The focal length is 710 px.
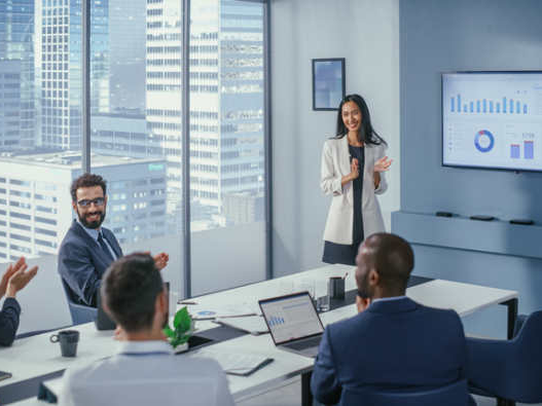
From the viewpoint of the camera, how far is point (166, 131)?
593 cm

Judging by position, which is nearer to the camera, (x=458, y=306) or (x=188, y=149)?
(x=458, y=306)

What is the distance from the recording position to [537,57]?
494 centimetres

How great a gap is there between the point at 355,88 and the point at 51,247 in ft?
9.34

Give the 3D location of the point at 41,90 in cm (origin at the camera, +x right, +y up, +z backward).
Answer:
(-160, 78, -502)

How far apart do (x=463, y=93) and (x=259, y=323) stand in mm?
2894

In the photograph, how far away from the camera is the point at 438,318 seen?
2277 millimetres

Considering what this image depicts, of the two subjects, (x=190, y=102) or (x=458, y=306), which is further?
(x=190, y=102)

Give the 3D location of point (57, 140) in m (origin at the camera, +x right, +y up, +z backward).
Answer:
(-1.54, 0.45, -5.16)

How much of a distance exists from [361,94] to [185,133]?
5.08ft

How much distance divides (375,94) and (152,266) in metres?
4.52

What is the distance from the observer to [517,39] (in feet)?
16.5

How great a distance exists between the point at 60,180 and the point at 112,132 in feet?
1.94

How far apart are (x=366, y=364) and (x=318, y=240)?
4435mm

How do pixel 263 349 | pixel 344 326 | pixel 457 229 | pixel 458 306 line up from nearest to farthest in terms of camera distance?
pixel 344 326
pixel 263 349
pixel 458 306
pixel 457 229

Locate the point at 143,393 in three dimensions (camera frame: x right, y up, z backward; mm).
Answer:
(-303, -452, -1703)

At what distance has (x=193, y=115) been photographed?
616 cm

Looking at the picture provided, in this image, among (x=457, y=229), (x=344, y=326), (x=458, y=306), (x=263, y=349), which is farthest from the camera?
(x=457, y=229)

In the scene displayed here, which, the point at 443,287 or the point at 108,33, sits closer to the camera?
the point at 443,287

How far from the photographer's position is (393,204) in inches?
238

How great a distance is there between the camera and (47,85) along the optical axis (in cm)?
505

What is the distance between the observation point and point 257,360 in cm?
267

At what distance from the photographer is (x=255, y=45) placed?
21.9 ft
